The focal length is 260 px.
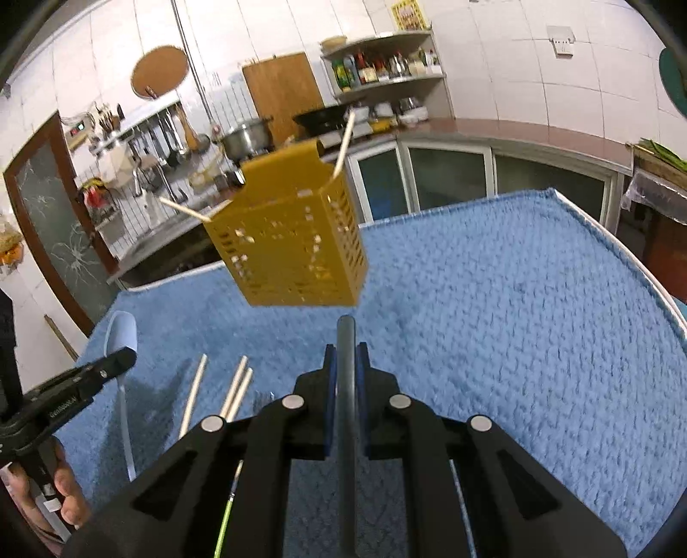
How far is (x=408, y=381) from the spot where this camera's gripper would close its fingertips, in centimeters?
9.5

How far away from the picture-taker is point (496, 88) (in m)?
1.00

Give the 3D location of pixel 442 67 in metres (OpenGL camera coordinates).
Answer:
(0.625, 1.367, -1.177)

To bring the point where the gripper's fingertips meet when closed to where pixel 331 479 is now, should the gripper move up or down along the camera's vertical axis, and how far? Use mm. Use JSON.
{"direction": "down", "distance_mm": 102}

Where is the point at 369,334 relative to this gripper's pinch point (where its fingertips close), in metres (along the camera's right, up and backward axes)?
(0.023, -0.013, -0.120)

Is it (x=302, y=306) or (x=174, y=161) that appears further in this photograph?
(x=174, y=161)

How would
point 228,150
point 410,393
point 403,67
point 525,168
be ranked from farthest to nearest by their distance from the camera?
point 403,67 → point 228,150 → point 525,168 → point 410,393

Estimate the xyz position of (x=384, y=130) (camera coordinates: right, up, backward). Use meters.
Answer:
(0.232, 0.885, -1.350)

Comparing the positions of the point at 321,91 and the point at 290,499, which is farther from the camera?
the point at 321,91

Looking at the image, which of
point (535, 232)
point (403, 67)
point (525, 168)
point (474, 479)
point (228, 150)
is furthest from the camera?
point (403, 67)

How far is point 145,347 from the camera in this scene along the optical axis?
0.33 meters

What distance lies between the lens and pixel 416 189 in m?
1.34

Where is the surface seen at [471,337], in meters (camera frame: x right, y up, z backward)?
(0.112, -0.049, -0.210)

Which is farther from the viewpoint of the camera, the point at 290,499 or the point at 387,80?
the point at 387,80

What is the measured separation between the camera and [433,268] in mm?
298

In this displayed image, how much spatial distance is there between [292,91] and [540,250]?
5.481 ft

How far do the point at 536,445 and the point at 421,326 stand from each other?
5.90 inches

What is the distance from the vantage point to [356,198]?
1273 millimetres

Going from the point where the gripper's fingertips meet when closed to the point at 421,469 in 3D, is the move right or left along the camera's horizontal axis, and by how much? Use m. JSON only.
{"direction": "right", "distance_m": 0.017}

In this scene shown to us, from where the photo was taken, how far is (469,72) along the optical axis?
1062 mm

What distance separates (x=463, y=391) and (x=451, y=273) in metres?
0.15

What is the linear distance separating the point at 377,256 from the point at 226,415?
262 mm

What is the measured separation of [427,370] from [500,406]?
6.8 cm

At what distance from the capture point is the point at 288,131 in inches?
56.23

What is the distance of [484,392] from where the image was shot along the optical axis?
0.549 feet

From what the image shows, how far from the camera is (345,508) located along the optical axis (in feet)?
0.26

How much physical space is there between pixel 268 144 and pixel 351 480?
51.87 inches
